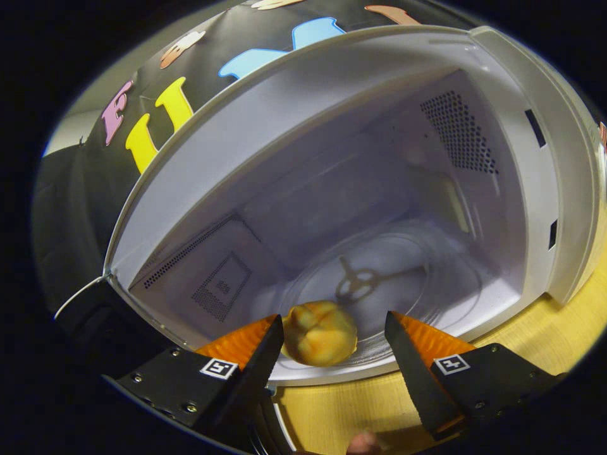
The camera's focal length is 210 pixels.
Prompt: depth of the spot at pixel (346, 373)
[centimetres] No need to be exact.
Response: Roughly 11 centimetres.

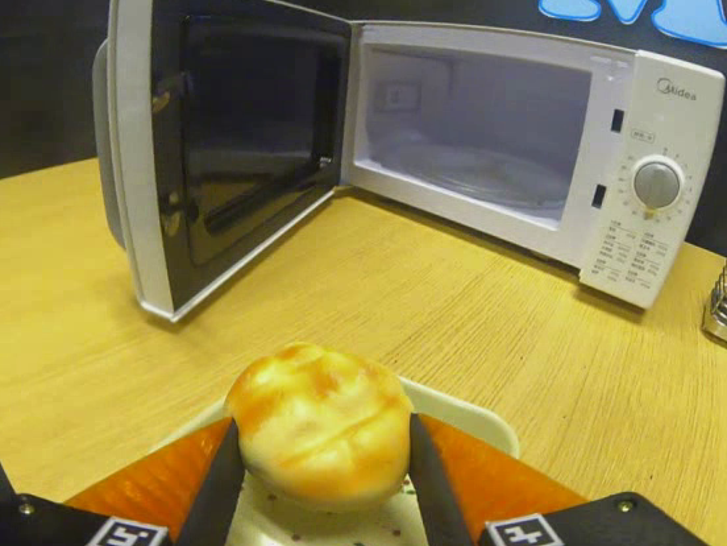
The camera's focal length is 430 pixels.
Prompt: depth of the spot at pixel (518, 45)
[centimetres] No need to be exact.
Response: Roughly 30 centimetres.

